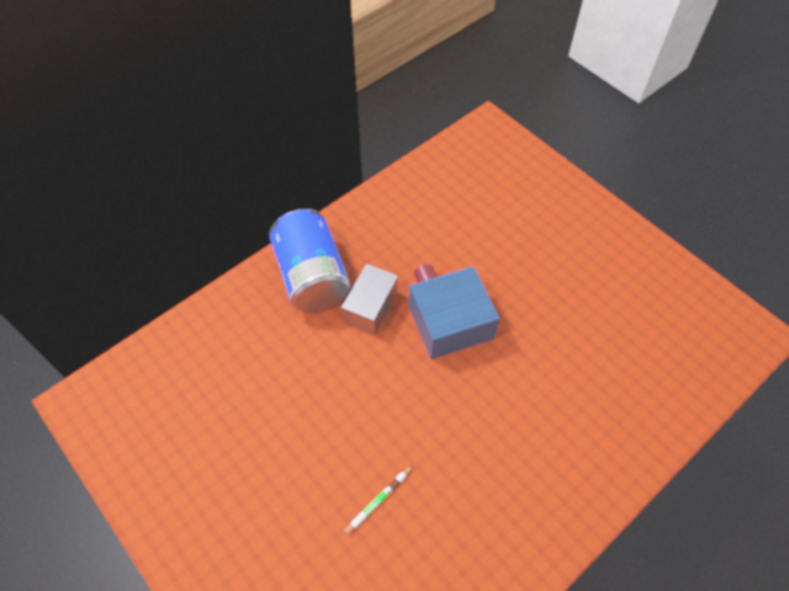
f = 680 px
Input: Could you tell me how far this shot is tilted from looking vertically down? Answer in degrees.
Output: 31
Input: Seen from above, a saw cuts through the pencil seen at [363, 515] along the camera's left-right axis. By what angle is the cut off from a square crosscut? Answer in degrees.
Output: 45
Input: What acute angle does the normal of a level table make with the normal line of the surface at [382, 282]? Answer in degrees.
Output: 0
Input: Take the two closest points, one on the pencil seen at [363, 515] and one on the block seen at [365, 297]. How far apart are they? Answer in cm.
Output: 17
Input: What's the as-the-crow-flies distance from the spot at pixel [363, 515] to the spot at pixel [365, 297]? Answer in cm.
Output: 25
